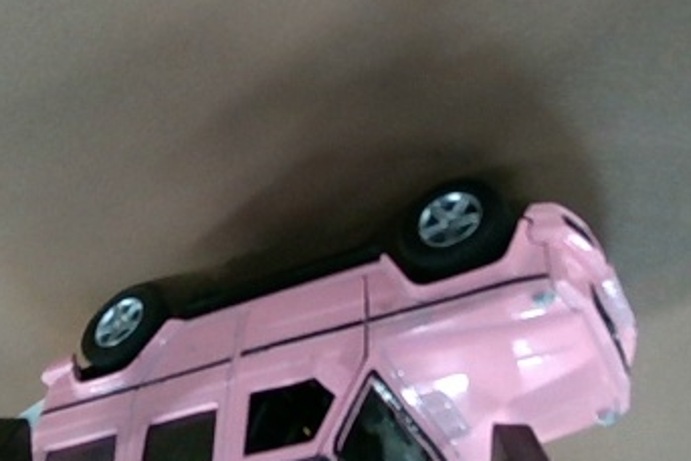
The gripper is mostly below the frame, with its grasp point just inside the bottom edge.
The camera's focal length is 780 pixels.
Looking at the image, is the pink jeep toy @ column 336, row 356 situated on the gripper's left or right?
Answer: Right.
